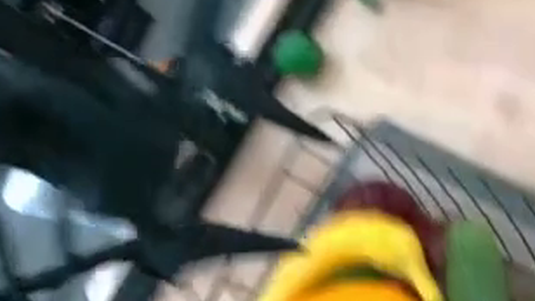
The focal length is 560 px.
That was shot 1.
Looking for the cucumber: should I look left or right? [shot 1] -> Right.
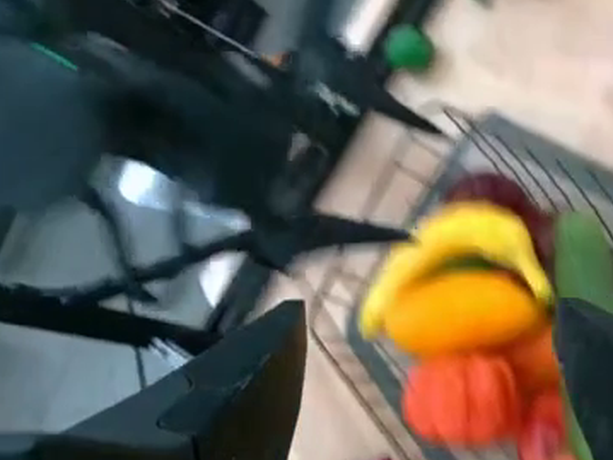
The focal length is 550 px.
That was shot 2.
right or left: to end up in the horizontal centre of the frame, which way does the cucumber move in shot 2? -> Left.
